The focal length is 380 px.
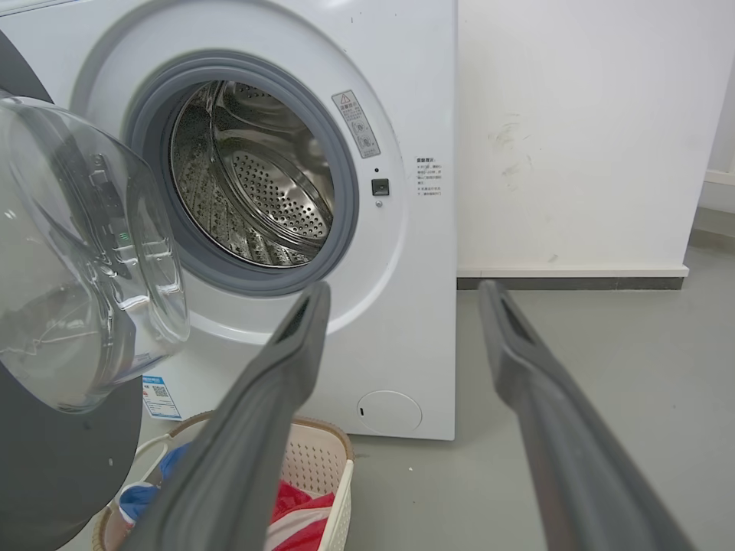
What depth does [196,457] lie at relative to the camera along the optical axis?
0.065 metres

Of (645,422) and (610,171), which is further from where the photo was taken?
(610,171)

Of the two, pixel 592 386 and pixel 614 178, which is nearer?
pixel 592 386

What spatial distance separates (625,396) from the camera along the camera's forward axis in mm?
727

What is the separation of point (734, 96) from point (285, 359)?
5.641 feet

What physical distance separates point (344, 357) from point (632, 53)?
3.072 feet

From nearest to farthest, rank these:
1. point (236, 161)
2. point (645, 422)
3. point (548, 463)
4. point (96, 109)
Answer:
point (548, 463) < point (96, 109) < point (645, 422) < point (236, 161)

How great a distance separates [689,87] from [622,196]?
0.933ft

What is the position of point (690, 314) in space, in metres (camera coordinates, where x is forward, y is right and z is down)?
(0.926, 0.856, 0.103)

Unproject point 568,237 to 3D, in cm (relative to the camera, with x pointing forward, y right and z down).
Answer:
(103.1, 56.9, -10.9)

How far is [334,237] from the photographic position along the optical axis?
0.537 meters

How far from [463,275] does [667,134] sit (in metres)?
0.639

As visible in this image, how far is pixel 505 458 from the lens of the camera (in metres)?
0.650

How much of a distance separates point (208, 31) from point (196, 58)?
3.8 centimetres

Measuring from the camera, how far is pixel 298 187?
2.984ft

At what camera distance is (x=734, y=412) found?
65.2 centimetres

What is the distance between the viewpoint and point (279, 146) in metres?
0.877

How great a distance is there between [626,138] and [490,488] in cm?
87.6

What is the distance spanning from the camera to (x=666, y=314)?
940 millimetres

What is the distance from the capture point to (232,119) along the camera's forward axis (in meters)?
0.870

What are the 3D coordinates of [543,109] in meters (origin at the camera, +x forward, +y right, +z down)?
(0.905, 0.440, -0.419)

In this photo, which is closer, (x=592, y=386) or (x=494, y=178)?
(x=592, y=386)

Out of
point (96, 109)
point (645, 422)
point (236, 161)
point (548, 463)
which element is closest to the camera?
point (548, 463)
